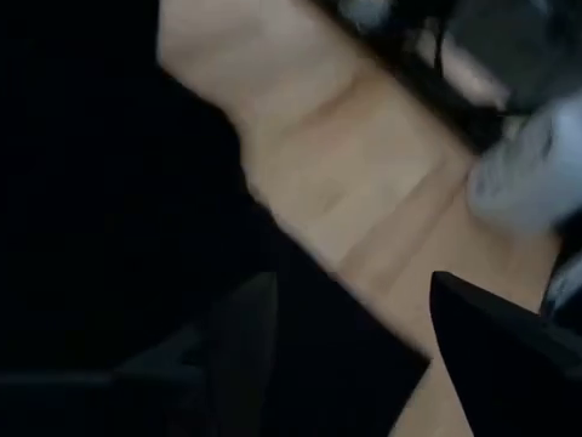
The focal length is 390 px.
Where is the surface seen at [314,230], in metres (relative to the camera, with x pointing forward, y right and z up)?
(0.365, 0.022, -0.011)

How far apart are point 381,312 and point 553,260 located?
27.8cm

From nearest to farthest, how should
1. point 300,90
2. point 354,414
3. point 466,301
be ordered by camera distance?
point 466,301, point 354,414, point 300,90

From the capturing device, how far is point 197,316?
29.1 cm

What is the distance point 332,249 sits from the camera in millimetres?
361

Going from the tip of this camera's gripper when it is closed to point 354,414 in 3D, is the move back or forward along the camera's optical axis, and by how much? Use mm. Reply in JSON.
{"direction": "forward", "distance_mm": 186}

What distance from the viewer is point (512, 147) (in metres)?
0.422

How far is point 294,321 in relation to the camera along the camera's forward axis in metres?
0.314

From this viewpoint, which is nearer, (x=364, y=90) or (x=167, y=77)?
(x=167, y=77)

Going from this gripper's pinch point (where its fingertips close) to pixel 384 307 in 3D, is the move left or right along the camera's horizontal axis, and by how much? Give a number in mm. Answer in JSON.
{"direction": "right", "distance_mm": 67}

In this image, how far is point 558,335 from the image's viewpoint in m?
0.066

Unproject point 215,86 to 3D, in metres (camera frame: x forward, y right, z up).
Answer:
(0.408, -0.077, 0.134)

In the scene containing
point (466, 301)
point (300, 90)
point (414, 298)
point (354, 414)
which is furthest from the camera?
point (300, 90)

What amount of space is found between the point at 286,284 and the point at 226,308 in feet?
0.819

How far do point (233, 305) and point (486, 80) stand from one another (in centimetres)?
66.2

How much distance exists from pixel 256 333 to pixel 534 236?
50.2cm

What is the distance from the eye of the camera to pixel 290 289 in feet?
1.072

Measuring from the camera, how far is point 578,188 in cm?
36.6

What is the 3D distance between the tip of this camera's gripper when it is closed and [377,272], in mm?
268

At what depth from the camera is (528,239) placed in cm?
46.7

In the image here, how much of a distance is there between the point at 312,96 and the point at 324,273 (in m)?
0.218

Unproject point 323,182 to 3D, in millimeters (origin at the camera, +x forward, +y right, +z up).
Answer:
(396, 33, 36)

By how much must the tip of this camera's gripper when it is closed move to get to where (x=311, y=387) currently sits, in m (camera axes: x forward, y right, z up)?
(0.185, -0.003, -0.107)

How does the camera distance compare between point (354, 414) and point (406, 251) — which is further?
point (406, 251)

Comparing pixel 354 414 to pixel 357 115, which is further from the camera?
pixel 357 115

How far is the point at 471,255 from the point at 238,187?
0.263 metres

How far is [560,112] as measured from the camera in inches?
14.50
